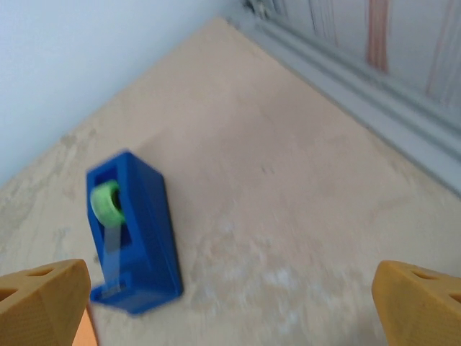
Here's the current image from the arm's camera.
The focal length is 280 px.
<question>Width of the dispenser near [133, 234] please. Tell me briefly.</question>
<answer>Just about 7.6 cm.</answer>
<question>Figure out the length of the dispenser near [133, 234]. Tell me briefly.</question>
<answer>I'd put the dispenser near [133, 234] at 15.8 cm.</answer>
